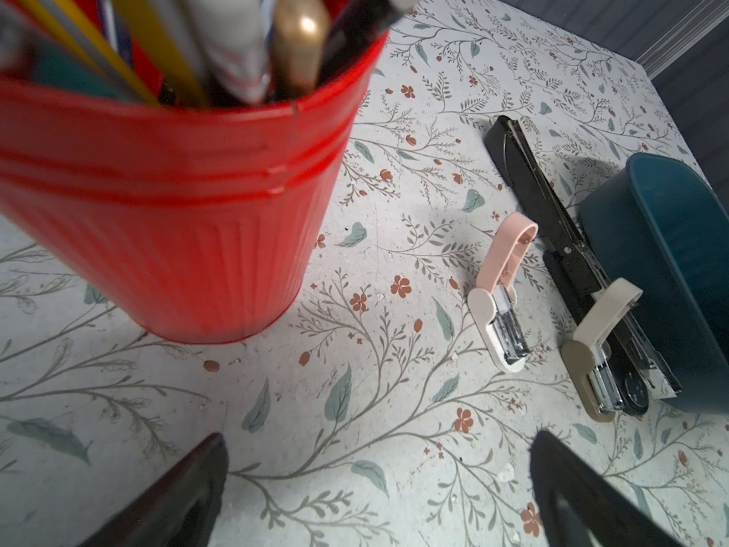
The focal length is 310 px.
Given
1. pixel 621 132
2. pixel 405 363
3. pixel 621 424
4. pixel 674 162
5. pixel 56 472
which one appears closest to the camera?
pixel 56 472

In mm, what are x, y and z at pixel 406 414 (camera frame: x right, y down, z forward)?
(27, 85, 197)

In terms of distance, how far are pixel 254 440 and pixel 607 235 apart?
355 mm

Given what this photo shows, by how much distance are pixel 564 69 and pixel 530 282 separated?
15.38 inches

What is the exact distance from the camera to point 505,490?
200 mm

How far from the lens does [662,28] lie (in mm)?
580

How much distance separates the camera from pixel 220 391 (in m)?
0.168

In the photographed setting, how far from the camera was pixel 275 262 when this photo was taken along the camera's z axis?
10.3 centimetres

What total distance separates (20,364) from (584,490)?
22.1 cm

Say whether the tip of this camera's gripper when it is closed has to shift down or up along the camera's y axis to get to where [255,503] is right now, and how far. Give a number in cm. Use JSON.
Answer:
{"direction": "down", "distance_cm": 5.7}

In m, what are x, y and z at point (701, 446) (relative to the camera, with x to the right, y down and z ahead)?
(0.323, 0.154, 0.278)

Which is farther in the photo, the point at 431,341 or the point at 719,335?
the point at 719,335

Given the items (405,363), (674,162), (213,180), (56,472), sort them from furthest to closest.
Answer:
(674,162) > (405,363) > (56,472) > (213,180)

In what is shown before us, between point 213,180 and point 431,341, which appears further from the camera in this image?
point 431,341

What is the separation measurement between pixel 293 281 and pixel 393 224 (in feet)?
0.395

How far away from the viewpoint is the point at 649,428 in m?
0.263

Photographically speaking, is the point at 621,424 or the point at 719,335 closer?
the point at 621,424

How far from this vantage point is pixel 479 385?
0.726 feet

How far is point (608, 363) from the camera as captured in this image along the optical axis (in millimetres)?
264

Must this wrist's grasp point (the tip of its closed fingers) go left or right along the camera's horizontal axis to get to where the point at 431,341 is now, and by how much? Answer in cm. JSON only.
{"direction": "right", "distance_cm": 4.5}

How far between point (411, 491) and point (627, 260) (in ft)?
0.924

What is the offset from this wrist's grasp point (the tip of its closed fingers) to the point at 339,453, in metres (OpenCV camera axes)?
(-0.017, 0.045, 0.082)

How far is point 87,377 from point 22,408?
0.023 metres

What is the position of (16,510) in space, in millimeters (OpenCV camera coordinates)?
(-140, 89, 131)

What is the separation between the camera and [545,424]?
0.228 m

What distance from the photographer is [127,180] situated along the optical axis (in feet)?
0.169

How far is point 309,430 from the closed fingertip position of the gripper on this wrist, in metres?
0.094
